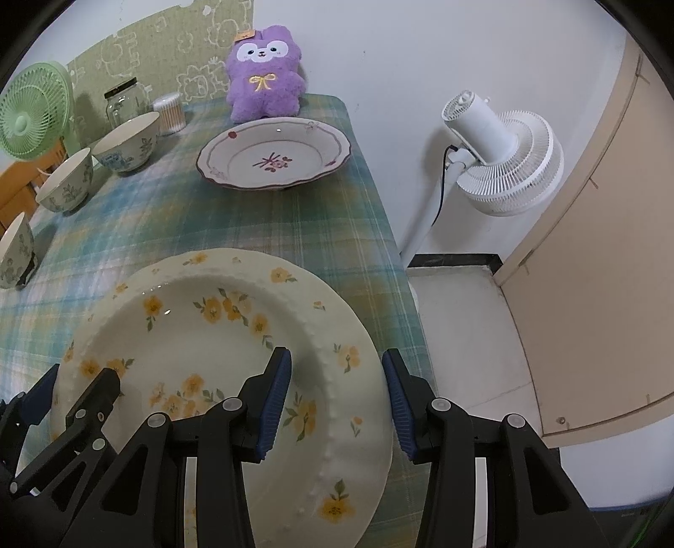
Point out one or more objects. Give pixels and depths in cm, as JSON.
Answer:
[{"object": "white pedestal fan", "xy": [497, 156], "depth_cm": 40.2}]

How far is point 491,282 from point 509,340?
0.309m

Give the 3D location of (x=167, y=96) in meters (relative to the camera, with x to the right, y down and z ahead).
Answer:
(-0.308, -0.353, 0.299)

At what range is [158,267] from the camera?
0.478ft

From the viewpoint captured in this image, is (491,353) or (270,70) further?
(491,353)

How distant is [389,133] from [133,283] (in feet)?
2.081

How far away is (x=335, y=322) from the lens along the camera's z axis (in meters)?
0.124

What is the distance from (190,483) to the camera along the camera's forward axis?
0.328 feet

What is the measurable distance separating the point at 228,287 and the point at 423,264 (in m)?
1.071

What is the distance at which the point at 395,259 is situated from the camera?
221 millimetres

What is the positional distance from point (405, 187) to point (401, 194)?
3.0cm

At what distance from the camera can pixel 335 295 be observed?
134 millimetres

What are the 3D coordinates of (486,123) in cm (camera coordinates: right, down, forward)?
(28.3, -31.1, 35.2)

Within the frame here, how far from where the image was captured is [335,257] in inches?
8.53

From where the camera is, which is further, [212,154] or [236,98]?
[236,98]

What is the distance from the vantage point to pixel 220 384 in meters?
0.134

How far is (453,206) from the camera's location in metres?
0.812

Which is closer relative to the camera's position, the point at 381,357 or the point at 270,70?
the point at 381,357
